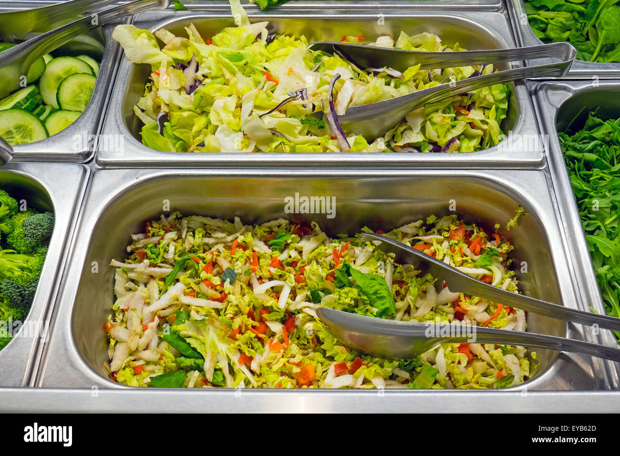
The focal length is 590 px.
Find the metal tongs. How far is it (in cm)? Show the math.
Pixel: (403, 59)
Edges: (325, 123), (574, 54)
Apparent span = √((574 - 325)² + (123 - 54)²) = 258 px
True span ≈ 18.4 cm
Depth = focal length × true span / apparent span = 590 × 18.4 / 258 = 42.1 cm
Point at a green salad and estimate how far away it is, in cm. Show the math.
Pixel: (278, 298)
Edges: (113, 305), (522, 311)
Apparent span = √((522 - 113)² + (311 - 305)²) = 409 px
True span ≈ 25.5 cm
Depth = focal length × true span / apparent span = 590 × 25.5 / 409 = 36.8 cm
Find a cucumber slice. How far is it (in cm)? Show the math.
Pixel: (59, 75)
Edges: (41, 95), (78, 58)
Apparent span = √((78 - 41)² + (95 - 58)²) = 52 px
True span ≈ 4.1 cm
Depth = focal length × true span / apparent span = 590 × 4.1 / 52 = 46.5 cm
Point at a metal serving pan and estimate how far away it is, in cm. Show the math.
Pixel: (356, 208)
Edges: (65, 274), (564, 256)
Apparent span = √((564 - 65)² + (274 - 256)²) = 499 px
True span ≈ 32.4 cm
Depth = focal length × true span / apparent span = 590 × 32.4 / 499 = 38.3 cm
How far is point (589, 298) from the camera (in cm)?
34.1
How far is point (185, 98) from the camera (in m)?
0.428
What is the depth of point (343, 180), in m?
0.391
